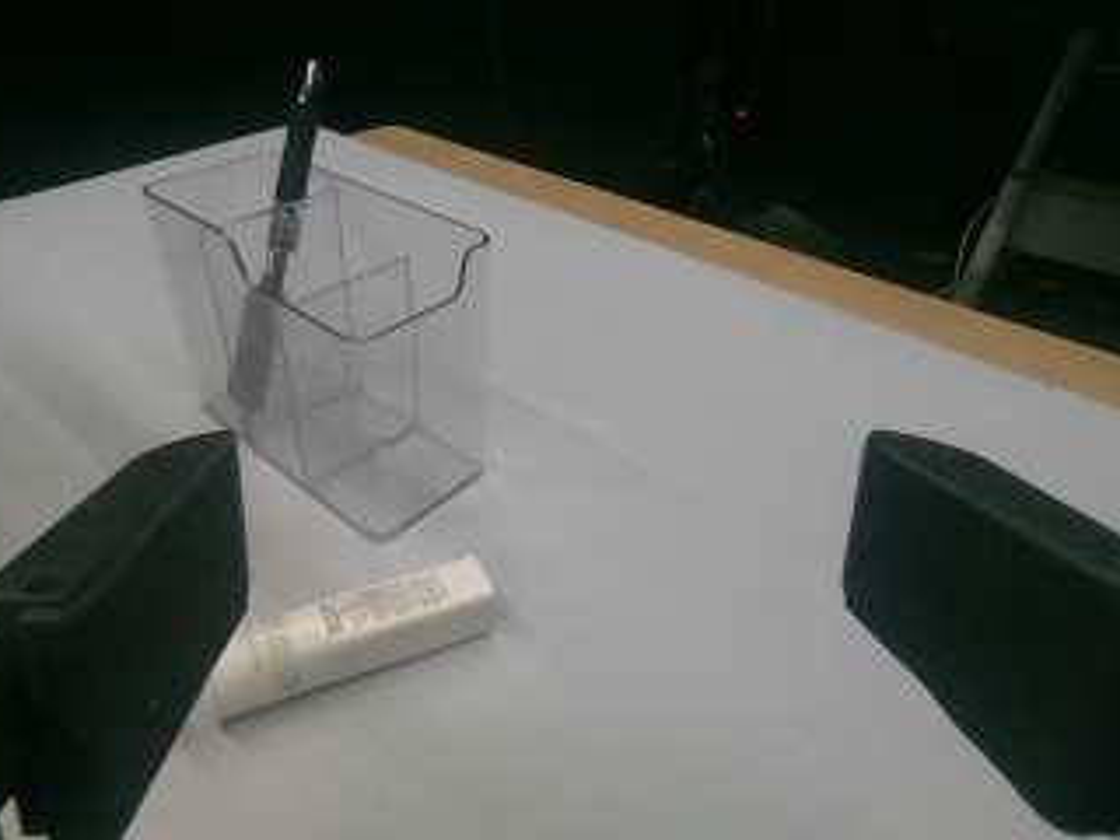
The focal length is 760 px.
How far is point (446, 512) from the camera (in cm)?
29.2
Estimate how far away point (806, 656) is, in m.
0.240
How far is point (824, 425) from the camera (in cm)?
33.5
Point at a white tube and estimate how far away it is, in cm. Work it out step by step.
Location: (369, 628)
Endpoints: (329, 601), (353, 675)
Span in pixels = √((353 − 329)² + (675 − 601)²) = 78 px
Actual span ≈ 2.3 cm
Depth = focal length × actual span ÷ span in pixels = 760 × 2.3 ÷ 78 = 22.4 cm
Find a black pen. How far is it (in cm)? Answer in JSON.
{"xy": [257, 330], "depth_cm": 26.4}
